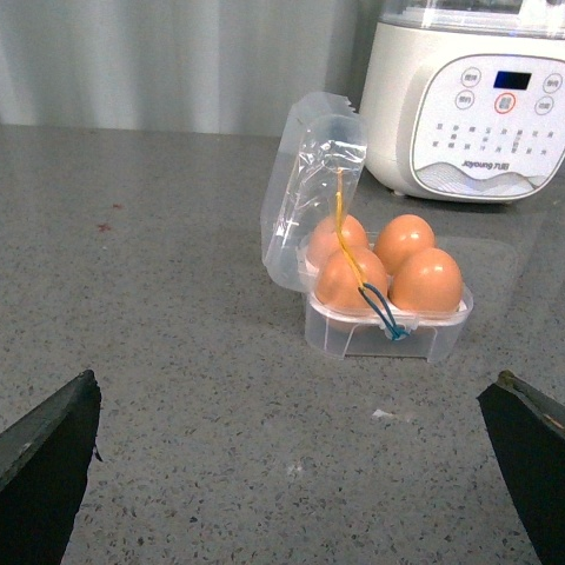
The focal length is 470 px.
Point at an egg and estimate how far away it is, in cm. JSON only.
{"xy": [426, 285], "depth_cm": 26.6}
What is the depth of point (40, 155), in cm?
61.1
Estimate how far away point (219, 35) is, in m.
0.65
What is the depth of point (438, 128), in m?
0.45
